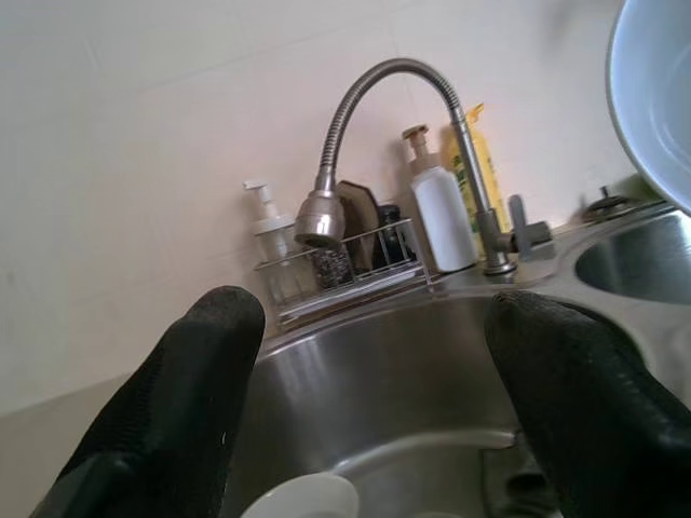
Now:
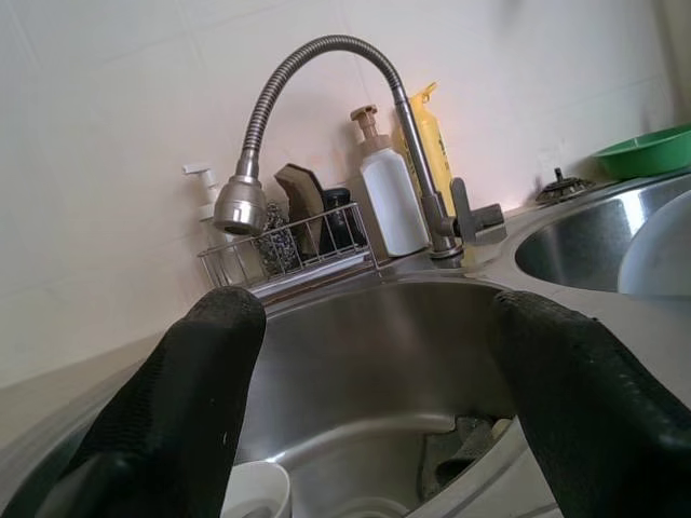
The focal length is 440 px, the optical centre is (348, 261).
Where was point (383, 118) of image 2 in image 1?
[433, 137]
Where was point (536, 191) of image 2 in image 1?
[581, 209]
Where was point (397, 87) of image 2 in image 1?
[455, 108]
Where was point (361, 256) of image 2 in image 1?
[412, 271]
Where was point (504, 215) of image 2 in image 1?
[552, 232]
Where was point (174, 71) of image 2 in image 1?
[232, 92]
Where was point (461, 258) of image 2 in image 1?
[515, 274]
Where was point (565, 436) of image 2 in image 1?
on the gripper
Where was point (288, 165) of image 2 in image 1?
[343, 182]
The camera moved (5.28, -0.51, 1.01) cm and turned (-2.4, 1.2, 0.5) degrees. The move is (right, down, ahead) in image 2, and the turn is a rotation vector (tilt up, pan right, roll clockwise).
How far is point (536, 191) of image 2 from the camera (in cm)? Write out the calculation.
Same point in image 1: (581, 209)
Lens distortion: small
Without the rotation = (581, 209) rotated by (2.4, -1.2, -0.5) degrees = (570, 189)
Disparity in x = 570 - 536 = 34 px
Pixels from centre = 570 - 348 = 222 px
Depth = (focal length * move right - pixels from centre * move ahead) / disparity = (440 * 5.28 - 222 * 1.01) / 34 = (2323.2 - 224.22) / 34 = 2098.98 / 34 = 61.7 cm
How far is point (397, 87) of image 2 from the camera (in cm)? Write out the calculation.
Same point in image 1: (455, 108)
Lens distortion: small
Without the rotation = (455, 108) rotated by (2.4, -1.2, -0.5) degrees = (445, 87)
Disparity in x = 445 - 397 = 48 px
Pixels from centre = 445 - 348 = 97 px
Depth = (focal length * move right - pixels from centre * move ahead) / disparity = (440 * 5.28 - 97 * 1.01) / 48 = (2323.2 - 97.97) / 48 = 2225.23 / 48 = 46.4 cm
